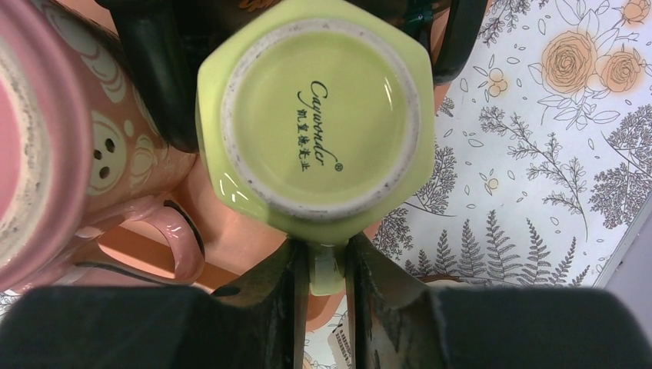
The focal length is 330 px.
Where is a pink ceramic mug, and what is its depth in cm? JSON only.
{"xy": [91, 169], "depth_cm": 7.8}
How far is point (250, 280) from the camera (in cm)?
8.2
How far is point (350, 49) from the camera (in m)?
0.089
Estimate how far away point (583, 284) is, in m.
0.253
